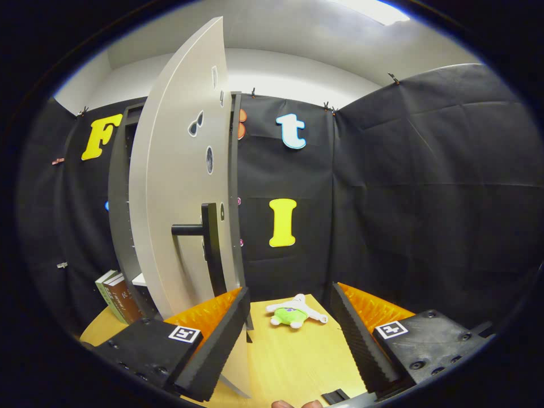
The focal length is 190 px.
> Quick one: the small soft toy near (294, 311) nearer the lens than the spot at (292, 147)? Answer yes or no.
yes
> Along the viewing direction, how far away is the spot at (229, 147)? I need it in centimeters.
44.2 centimeters
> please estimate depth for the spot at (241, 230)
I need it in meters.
1.040 meters
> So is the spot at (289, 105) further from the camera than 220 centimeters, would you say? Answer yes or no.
no
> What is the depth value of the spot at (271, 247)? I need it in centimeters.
109.4 centimeters
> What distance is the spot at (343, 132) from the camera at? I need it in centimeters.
109.1 centimeters
